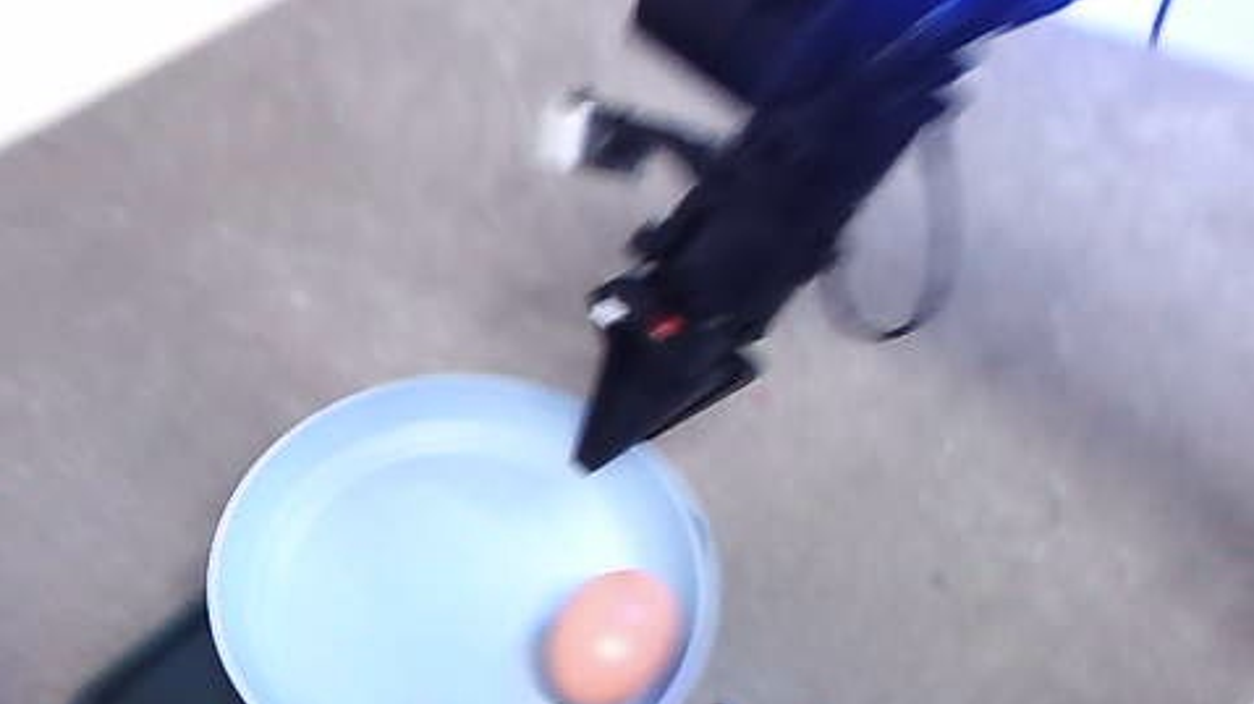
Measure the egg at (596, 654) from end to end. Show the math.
Actual size ≈ 6.6 cm
Edges: (555, 696), (666, 585)
Size in the image = √((666 − 555)² + (696 − 585)²) = 157 px
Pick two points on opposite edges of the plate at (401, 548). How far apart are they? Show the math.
Actual size ≈ 21.7 cm
Edges: (208, 590), (718, 590)
Size in the image = 718 − 208 = 510 px
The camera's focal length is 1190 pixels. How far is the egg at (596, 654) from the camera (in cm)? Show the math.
Distance = focal length × actual size ÷ size in the image = 1190 × 6.6 ÷ 157 = 50.0 cm
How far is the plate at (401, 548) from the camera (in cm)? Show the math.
Distance = focal length × actual size ÷ size in the image = 1190 × 21.7 ÷ 510 = 50.6 cm
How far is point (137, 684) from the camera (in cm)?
52.6
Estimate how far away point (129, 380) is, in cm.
67.0
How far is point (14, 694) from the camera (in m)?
0.53
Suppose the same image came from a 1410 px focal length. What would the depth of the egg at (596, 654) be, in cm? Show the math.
Distance = focal length × actual size ÷ size in the image = 1410 × 6.6 ÷ 157 = 59.3 cm
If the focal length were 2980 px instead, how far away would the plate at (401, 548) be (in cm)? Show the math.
Distance = focal length × actual size ÷ size in the image = 2980 × 21.7 ÷ 510 = 126.8 cm
